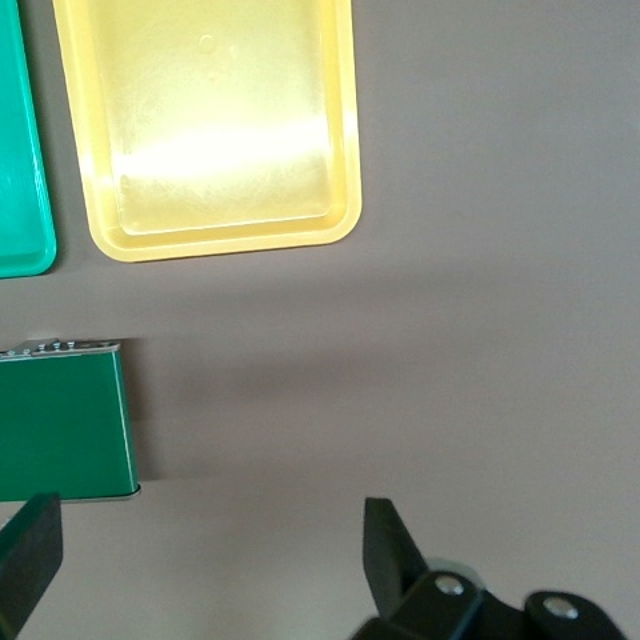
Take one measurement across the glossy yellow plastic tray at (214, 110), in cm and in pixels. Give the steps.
True span ~ 26.4 cm
Opposite edges: (75, 131), (355, 116)
Span in the image = sqrt((355 - 75)**2 + (131 - 116)**2) = 280 px
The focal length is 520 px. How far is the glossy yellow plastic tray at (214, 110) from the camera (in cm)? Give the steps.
Distance from the camera = focal length * true span / span in the image = 520 * 26.4 / 280 = 49.0 cm
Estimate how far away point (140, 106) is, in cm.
50.3
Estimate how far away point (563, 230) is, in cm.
51.6
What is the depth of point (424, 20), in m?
0.479
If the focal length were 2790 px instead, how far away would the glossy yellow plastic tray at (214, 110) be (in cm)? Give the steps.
Distance from the camera = focal length * true span / span in the image = 2790 * 26.4 / 280 = 263.1 cm
